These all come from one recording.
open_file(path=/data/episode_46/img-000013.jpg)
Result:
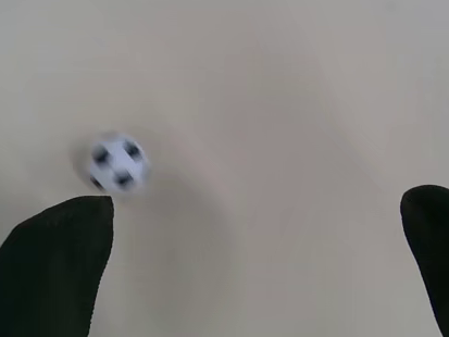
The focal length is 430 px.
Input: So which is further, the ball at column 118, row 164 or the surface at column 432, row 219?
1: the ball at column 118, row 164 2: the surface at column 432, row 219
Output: 1
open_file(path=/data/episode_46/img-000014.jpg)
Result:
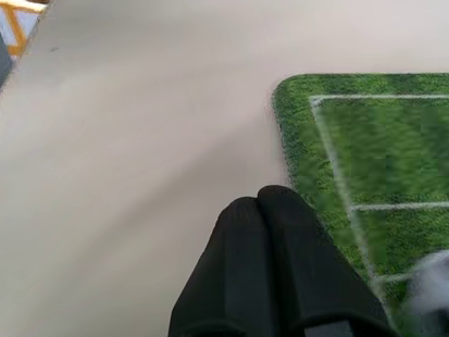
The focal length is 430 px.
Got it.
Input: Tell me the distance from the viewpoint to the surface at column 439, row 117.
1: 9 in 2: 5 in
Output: 2
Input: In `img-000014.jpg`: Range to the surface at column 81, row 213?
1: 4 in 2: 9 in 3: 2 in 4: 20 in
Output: 1
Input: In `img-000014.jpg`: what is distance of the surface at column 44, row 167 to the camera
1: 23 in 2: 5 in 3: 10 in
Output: 2
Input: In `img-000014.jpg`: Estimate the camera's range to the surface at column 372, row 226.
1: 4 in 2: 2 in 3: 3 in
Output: 1
